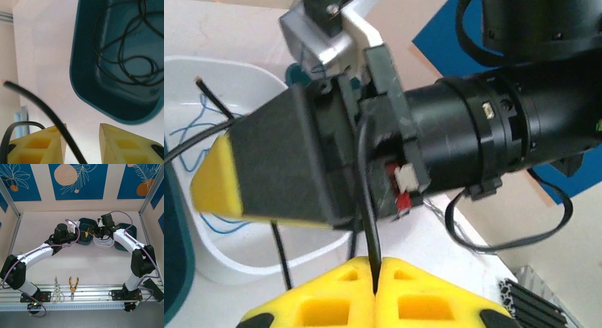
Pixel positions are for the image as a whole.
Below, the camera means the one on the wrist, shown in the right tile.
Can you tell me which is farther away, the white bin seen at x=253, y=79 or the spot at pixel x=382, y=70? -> The white bin seen at x=253, y=79.
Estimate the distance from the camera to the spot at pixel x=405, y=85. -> About 67.7 cm.
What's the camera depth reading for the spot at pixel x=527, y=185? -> About 63.6 cm.
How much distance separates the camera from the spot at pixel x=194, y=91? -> About 36.6 cm.
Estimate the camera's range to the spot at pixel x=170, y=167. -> About 25.3 cm.
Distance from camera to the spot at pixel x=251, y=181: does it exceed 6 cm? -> Yes.
